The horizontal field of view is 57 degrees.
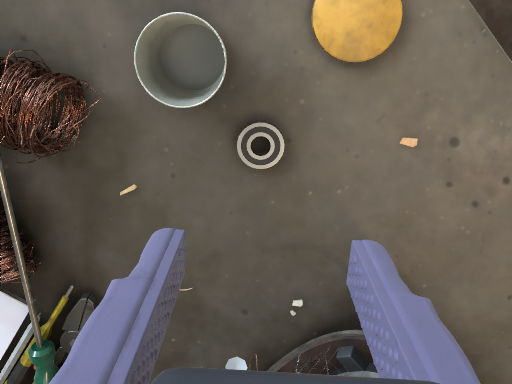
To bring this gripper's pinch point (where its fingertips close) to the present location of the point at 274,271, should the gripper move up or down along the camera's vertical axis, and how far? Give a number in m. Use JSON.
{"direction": "down", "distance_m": 0.043}

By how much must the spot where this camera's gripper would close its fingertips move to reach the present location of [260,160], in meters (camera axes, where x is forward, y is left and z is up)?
(0.189, 0.001, 0.046)

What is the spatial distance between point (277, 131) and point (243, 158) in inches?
1.27

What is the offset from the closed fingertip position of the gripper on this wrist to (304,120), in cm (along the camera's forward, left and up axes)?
(18.9, -3.2, 7.6)

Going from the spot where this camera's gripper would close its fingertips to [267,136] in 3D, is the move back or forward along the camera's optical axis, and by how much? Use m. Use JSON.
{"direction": "forward", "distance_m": 0.182}

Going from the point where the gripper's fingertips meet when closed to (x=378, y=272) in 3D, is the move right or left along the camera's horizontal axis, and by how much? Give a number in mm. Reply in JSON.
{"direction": "right", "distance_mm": 32}

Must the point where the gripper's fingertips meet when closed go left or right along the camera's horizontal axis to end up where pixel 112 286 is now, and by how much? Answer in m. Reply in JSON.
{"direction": "left", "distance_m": 0.041}

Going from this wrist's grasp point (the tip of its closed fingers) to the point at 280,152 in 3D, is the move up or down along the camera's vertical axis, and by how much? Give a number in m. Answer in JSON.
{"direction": "up", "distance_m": 0.052}

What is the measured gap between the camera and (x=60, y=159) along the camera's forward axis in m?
0.368

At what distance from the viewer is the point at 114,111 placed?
1.168 ft

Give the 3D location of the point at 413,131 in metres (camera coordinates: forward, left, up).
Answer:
(0.358, -0.118, 0.045)

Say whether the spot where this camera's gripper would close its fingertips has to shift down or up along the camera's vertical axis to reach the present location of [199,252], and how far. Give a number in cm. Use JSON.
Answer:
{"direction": "down", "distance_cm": 2.7}

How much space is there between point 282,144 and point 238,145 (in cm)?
3.2

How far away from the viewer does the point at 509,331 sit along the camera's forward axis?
410 mm

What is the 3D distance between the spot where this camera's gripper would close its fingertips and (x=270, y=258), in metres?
0.227

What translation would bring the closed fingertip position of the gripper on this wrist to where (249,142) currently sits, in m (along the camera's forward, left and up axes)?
(0.184, 0.009, 0.059)

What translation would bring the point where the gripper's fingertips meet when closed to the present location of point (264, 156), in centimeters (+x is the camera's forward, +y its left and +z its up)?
(18.7, -0.2, 4.9)

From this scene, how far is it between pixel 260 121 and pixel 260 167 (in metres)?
0.034

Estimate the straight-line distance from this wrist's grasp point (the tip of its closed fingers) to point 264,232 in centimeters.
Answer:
21.8

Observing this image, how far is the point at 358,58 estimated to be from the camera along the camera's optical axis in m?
0.332
